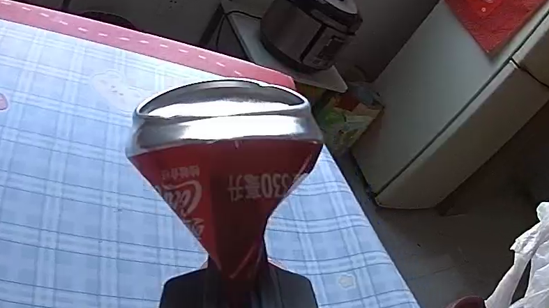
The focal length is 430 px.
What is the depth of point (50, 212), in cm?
33.0
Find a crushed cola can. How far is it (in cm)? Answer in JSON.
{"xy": [226, 162], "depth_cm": 8.9}
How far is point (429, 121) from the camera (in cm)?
157.2
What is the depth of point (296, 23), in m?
1.226
